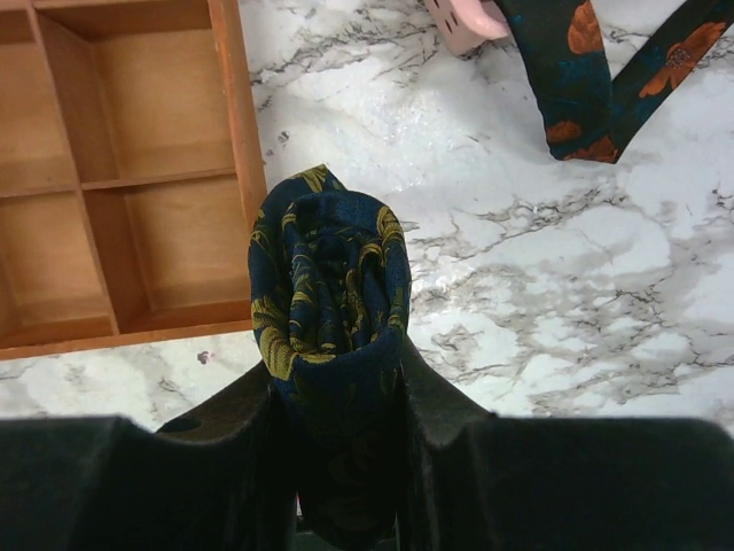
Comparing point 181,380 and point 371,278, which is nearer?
point 371,278

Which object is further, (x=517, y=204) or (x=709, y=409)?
(x=709, y=409)

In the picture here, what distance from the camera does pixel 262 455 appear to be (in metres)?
0.07

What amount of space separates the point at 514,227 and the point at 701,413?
0.22 m

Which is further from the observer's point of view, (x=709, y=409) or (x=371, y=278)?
(x=709, y=409)

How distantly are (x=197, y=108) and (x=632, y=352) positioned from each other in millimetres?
342

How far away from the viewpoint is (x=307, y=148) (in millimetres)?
279

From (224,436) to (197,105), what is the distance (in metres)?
0.25

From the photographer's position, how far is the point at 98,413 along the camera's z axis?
12.27 inches

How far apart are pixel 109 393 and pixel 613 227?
0.37 m

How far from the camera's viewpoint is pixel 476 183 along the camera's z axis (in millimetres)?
292

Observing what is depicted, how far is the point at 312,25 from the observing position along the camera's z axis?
26.2 cm

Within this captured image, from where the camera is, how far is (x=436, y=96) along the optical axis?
27.7 cm

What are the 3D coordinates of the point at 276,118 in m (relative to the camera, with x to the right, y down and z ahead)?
(-0.057, -0.098, 0.273)

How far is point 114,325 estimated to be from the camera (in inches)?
9.78

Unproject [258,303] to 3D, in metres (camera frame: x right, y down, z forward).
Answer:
(-0.028, 0.006, 0.113)

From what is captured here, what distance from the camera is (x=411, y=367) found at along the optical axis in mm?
104
